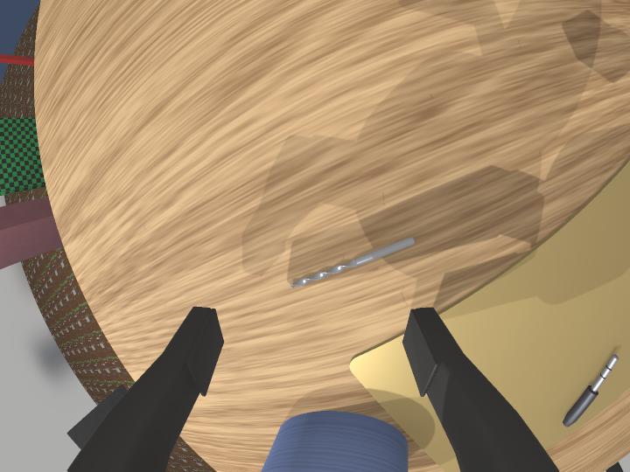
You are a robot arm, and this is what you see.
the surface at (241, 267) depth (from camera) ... 132 millimeters
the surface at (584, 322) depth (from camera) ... 94 millimeters
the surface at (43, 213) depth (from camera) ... 731 millimeters
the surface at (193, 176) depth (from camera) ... 126 millimeters
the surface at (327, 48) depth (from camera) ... 98 millimeters
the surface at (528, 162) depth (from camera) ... 90 millimeters
